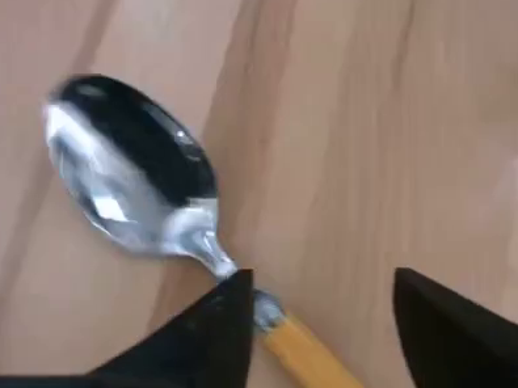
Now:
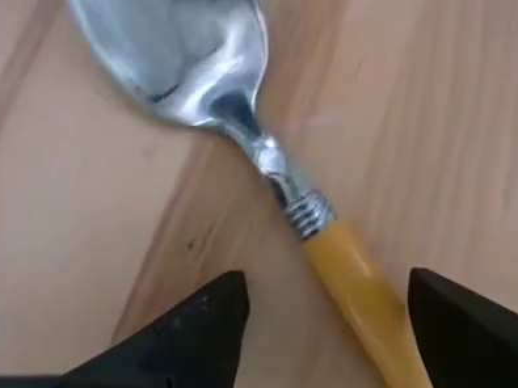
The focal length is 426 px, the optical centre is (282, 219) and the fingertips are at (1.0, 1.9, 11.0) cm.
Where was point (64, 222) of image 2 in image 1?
[73, 342]
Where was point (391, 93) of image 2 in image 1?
[312, 203]
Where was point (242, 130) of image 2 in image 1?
[204, 253]
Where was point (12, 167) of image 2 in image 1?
[27, 308]
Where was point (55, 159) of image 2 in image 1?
[60, 297]
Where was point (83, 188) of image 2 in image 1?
[85, 315]
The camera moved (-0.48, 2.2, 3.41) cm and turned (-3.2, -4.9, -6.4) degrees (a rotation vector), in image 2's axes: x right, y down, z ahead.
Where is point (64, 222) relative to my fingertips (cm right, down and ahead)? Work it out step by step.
Match in image 1: (73, 342)
Lens distortion: small
With the camera's turn undone = (73, 342) rotated by (3.2, 4.9, 6.4) degrees = (108, 292)
Disparity in y = 292 - 222 = 70 px
Pixels from centre = 292 - 219 = 73 px
Depth = (focal length · move down - pixels from centre · move ahead) / disparity = (426 · 2.2 - 73 · 3.41) / 70 = (937.2 - 248.93) / 70 = 688.27 / 70 = 9.8 cm
Right of the camera = (x - centre x) · depth / focal length = (64 - 282) · 9.8 / 426 = -5.0 cm
Down from the camera = (y - centre y) · depth / focal length = (222 - 219) · 9.8 / 426 = 0.1 cm
From the fingertips = (right, down, depth) - fingertips = (-5.0, 0.1, 9.8) - (1.0, 1.9, 11.0) = (-6.0, -1.8, -1.2) cm
Is that point where the fingertips would close? no
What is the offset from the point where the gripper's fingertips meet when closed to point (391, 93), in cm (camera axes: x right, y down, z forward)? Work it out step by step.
Match in image 1: (312, 203)
Lens distortion: small
With the camera's turn undone = (312, 203) rotated by (3.2, 4.9, 6.4) degrees = (352, 184)
Disparity in y = 184 - 93 = 91 px
Pixels from centre = 184 - 219 = -35 px
Depth = (focal length · move down - pixels from centre · move ahead) / disparity = (426 · 2.2 - (-35) · 3.41) / 91 = (937.2 - (-119.35)) / 91 = 1056.55 / 91 = 11.6 cm
Right of the camera = (x - centre x) · depth / focal length = (391 - 282) · 11.6 / 426 = 3.0 cm
Down from the camera = (y - centre y) · depth / focal length = (93 - 219) · 11.6 / 426 = -3.4 cm
From the fingertips = (right, down, depth) - fingertips = (3.0, -3.4, 11.6) - (1.0, 1.9, 11.0) = (2.0, -5.3, 0.6) cm
Is that point where the fingertips would close? no
